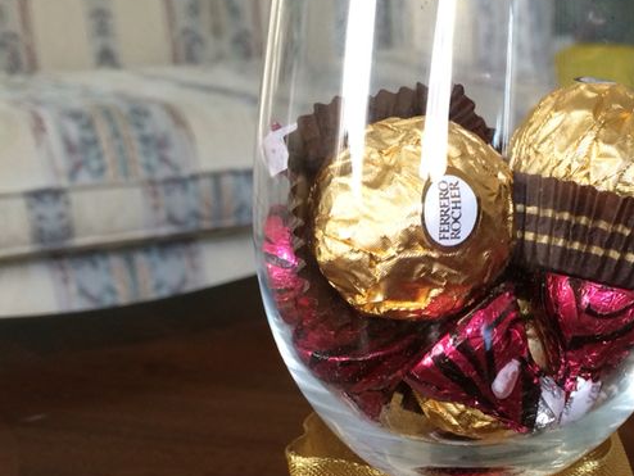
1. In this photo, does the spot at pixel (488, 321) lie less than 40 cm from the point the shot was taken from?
Yes.
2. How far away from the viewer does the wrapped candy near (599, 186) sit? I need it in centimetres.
The wrapped candy near (599, 186) sits about 31.5 cm away.
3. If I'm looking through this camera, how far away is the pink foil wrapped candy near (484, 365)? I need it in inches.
12.5 in.
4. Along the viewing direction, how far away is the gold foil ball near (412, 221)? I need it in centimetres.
Roughly 30.9 cm from the viewpoint.
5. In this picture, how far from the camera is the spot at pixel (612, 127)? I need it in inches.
Close to 12.5 in.
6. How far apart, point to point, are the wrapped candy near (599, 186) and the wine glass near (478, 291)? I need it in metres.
Around 0.028 m, point to point.
